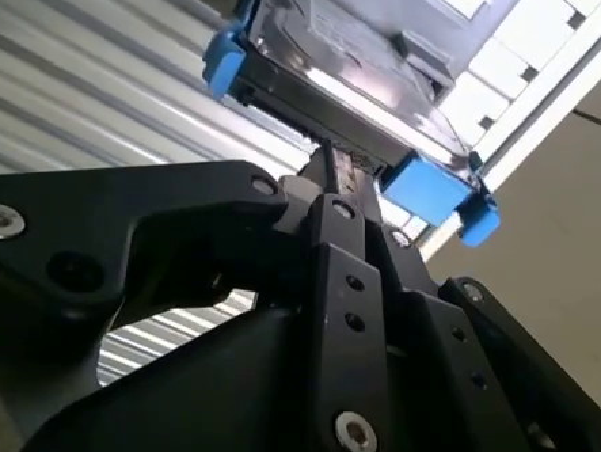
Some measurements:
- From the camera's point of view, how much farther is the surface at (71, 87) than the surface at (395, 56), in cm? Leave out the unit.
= 6.5
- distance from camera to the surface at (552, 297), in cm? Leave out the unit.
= 153.5
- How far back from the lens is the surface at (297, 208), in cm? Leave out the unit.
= 11.6
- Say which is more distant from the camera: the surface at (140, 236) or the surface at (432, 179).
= surface at (432, 179)
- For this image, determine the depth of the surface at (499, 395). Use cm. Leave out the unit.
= 8.0
